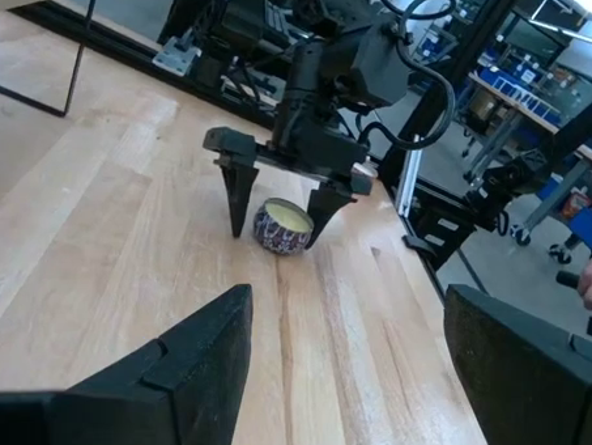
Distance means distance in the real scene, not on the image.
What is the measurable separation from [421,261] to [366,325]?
21.6cm

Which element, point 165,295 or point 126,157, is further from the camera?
point 126,157

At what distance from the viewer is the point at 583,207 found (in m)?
3.45

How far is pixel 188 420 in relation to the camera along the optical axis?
65 millimetres

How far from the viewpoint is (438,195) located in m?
0.83

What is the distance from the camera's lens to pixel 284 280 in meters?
0.42

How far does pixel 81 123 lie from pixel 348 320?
1.158 ft

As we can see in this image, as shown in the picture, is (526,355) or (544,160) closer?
(526,355)

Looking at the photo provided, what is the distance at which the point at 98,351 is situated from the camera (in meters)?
0.27

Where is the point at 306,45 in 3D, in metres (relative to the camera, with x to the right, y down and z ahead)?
(0.011, -0.176, 0.419)

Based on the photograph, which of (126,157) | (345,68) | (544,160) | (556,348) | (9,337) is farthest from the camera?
(544,160)

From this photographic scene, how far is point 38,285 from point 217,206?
208 mm

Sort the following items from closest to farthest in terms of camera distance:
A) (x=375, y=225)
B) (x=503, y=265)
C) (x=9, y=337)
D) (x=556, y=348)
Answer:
(x=556, y=348) → (x=9, y=337) → (x=375, y=225) → (x=503, y=265)

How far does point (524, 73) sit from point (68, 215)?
5.01 meters

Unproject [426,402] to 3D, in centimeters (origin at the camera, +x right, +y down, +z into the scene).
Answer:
(11.6, 16.0, 37.1)

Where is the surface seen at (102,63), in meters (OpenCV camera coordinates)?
(-0.278, -0.228, 0.611)

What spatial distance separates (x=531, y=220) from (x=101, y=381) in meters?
4.09

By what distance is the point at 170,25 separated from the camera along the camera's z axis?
84.8 cm

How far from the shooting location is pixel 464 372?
0.304 ft

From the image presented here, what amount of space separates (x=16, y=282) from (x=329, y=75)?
304mm

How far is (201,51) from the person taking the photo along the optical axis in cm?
67.8

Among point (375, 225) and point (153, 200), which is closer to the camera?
point (153, 200)

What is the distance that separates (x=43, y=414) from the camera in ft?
0.12
